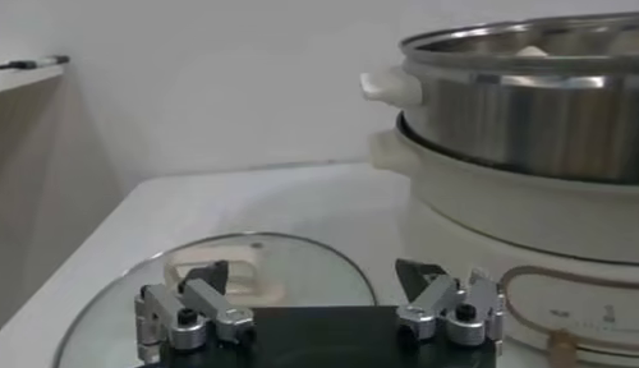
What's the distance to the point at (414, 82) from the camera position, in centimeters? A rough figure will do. Close to 33 cm.
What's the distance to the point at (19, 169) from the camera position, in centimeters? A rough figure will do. Close to 71 cm.
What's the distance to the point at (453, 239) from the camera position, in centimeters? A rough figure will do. Close to 34 cm.
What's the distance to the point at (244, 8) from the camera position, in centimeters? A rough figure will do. Close to 62 cm.
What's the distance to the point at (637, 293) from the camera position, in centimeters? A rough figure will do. Close to 28 cm.
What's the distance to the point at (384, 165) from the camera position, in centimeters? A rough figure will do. Close to 37 cm.
